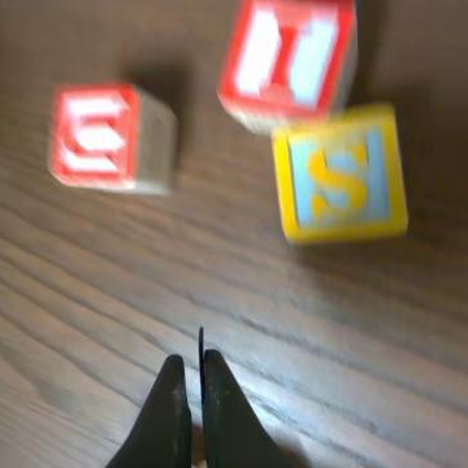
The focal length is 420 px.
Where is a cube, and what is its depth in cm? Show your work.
Location: (113, 131)
Opposite edges: (54, 131), (174, 143)
Size in the image = sqrt((174 - 54)**2 + (143 - 131)**2) = 121 px
Actual size ~ 4.2 cm
Distance from the camera = focal length * actual size / size in the image = 420 * 4.2 / 121 = 14.6 cm
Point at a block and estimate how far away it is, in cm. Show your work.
Location: (336, 155)
Opposite edges: (277, 184), (400, 168)
Size in the image = sqrt((400 - 277)**2 + (184 - 168)**2) = 124 px
Actual size ~ 3.0 cm
Distance from the camera = focal length * actual size / size in the image = 420 * 3.0 / 124 = 10.2 cm
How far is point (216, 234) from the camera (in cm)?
15.2
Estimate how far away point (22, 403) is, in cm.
18.8
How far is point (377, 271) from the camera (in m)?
0.13
